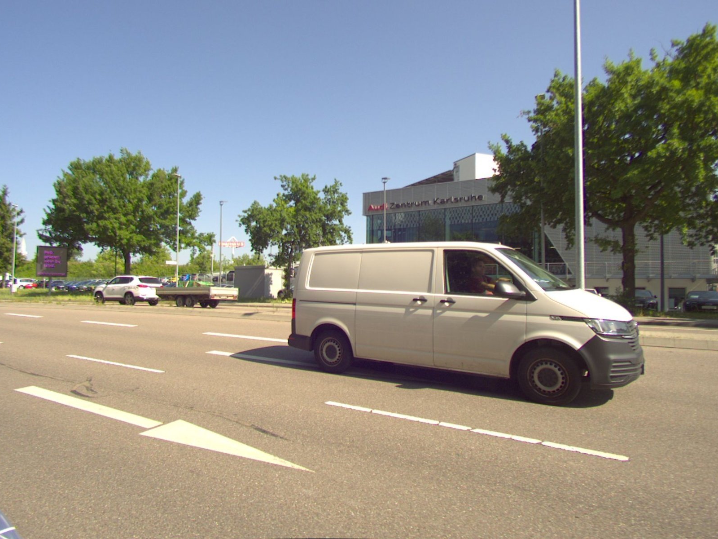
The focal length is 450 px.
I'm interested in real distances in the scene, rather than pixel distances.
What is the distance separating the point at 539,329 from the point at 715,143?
14.4 meters

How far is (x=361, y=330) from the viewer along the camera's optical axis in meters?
6.40

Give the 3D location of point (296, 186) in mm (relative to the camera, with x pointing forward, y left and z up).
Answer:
(29853, 4226, 5424)

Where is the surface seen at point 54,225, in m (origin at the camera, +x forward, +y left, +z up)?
(37.21, 26.56, 3.74)

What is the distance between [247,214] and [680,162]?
22853mm

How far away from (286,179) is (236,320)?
1792cm

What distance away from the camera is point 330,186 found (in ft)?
108

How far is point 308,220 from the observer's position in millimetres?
28754

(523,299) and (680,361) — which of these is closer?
(523,299)

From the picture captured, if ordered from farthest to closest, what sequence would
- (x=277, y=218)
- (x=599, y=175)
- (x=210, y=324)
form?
(x=277, y=218), (x=599, y=175), (x=210, y=324)

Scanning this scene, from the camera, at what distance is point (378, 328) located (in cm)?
629

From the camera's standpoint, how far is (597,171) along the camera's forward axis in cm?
2279

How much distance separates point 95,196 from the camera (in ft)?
119

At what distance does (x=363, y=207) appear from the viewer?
164 ft

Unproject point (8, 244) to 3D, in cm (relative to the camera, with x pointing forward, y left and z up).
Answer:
(5426, 4496, 317)

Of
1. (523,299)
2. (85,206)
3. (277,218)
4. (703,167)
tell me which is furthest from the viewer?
(85,206)

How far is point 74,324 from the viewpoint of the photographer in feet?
45.3

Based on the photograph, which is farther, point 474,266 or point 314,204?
point 314,204

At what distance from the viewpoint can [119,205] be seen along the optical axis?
3797cm

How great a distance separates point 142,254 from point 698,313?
132 ft

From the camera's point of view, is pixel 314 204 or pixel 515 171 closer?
pixel 515 171

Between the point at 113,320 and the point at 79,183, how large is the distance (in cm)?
2813

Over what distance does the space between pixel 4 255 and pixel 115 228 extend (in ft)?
102
